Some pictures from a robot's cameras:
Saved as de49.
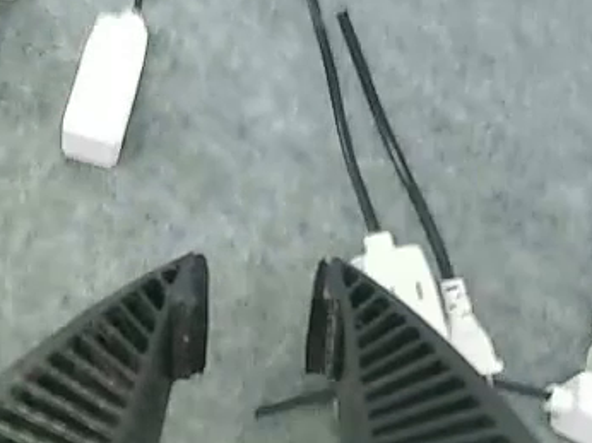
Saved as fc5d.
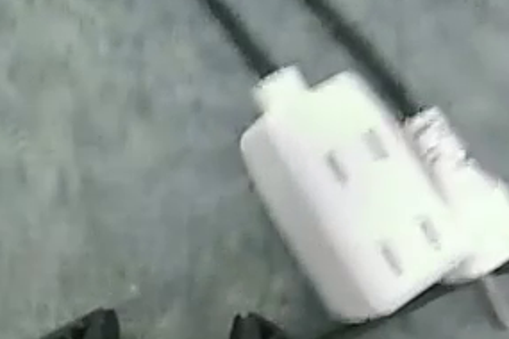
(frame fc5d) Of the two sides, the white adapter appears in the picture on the right.
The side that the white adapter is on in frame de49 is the left.
